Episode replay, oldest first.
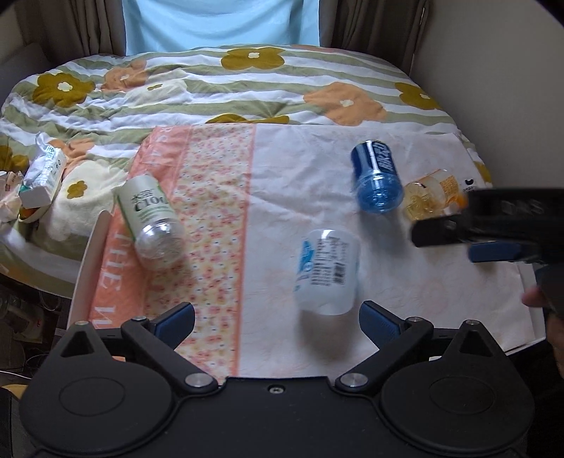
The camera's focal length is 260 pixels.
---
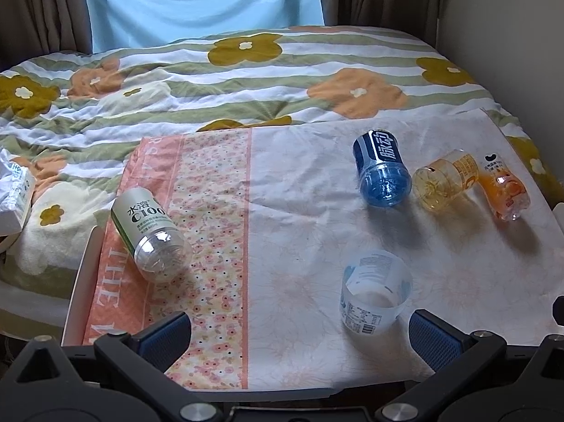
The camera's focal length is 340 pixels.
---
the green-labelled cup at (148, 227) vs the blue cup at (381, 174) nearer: green-labelled cup
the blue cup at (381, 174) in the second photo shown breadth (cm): 5.7
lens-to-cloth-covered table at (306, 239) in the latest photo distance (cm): 39.7
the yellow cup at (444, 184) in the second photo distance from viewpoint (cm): 38.5
